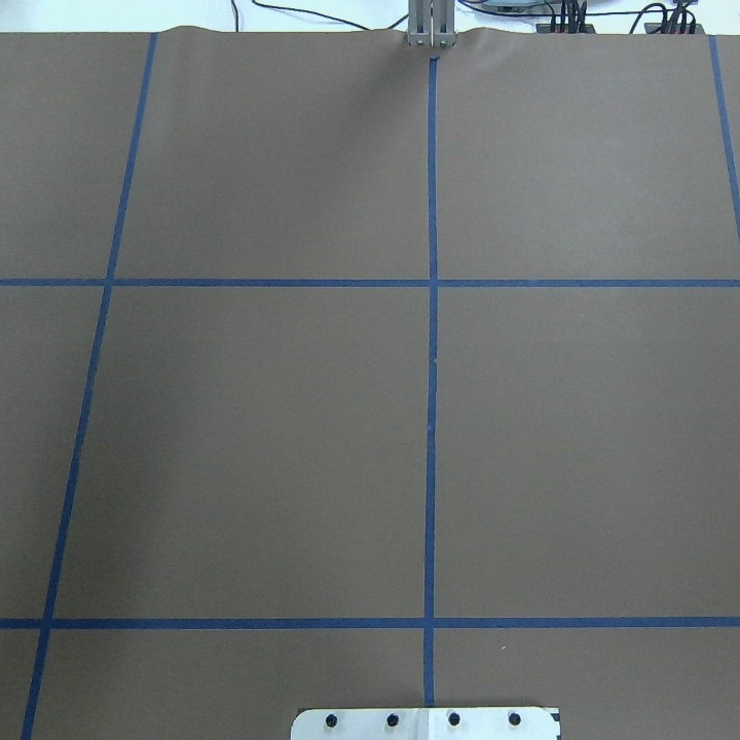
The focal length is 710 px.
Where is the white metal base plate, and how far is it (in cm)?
(432, 724), 70.5 cm
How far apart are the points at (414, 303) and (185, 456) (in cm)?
32.5
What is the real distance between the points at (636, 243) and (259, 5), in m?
0.774
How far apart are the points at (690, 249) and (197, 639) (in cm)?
74.9
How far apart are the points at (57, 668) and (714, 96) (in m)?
1.083
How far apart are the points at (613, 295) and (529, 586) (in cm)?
37.1
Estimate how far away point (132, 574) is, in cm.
76.9
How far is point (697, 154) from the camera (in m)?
0.976
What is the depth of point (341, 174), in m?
0.958
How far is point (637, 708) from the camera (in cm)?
73.3
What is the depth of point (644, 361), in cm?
86.6
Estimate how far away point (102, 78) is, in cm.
101.0
